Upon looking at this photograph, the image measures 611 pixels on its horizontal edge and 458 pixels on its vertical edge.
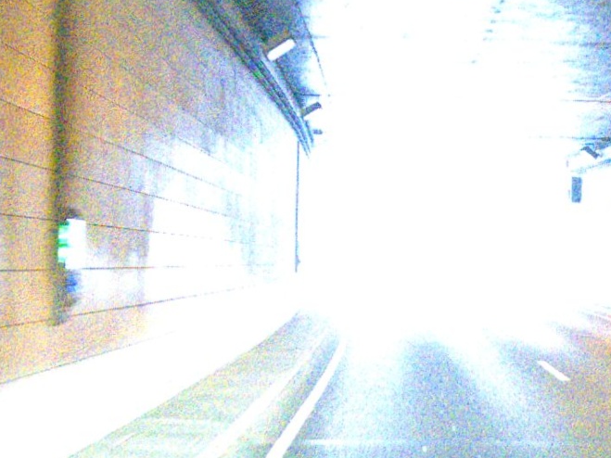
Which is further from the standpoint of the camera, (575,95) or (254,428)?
(575,95)

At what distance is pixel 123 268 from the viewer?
39.5ft

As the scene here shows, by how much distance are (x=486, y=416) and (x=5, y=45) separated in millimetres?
7401

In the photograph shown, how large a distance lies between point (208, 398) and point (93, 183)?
428 centimetres

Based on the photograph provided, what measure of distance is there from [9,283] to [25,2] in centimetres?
159

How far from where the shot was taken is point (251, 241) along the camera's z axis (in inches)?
867

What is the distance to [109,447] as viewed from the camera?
35.5 feet

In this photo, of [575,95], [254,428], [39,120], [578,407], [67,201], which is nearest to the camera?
[39,120]

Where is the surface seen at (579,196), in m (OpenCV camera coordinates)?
(9.11, -1.05, 49.39)

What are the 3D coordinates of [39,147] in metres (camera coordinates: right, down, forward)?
(-1.60, -0.47, 9.30)

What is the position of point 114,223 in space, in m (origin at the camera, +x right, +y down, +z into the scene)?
(-1.45, -0.04, 11.66)

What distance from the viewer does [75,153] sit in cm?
1035

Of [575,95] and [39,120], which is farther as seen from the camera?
[575,95]

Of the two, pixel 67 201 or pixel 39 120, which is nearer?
pixel 39 120

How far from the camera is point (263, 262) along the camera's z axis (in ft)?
78.9

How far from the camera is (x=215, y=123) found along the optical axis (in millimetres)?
17703

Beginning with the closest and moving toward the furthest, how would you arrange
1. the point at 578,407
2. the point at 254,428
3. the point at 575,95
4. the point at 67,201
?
the point at 67,201
the point at 254,428
the point at 578,407
the point at 575,95

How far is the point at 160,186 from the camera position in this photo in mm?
13748

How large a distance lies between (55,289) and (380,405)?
6446 millimetres

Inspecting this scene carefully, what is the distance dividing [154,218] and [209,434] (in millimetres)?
2417

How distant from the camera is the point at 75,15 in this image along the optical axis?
33.7 ft

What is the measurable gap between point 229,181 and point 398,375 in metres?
3.22

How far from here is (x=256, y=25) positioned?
21.5 meters
